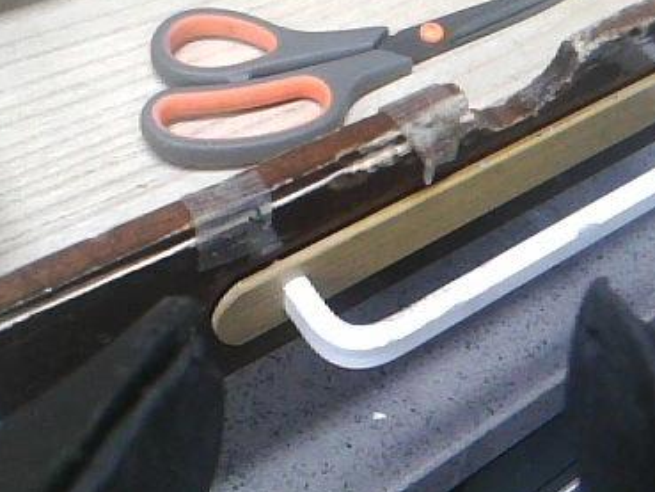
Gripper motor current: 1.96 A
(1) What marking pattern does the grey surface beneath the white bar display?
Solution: The grey surface is covered with small dark speckles.
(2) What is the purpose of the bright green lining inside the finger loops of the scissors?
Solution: The lining is orange, not green.
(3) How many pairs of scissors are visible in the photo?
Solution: There is one pair of scissors visible.
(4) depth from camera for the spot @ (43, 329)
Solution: It's 199 millimetres away.
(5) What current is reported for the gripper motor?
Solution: 1.96 A
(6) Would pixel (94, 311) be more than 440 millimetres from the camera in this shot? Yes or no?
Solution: No
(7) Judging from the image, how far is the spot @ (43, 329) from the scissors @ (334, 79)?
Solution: Roughly 160 millimetres.
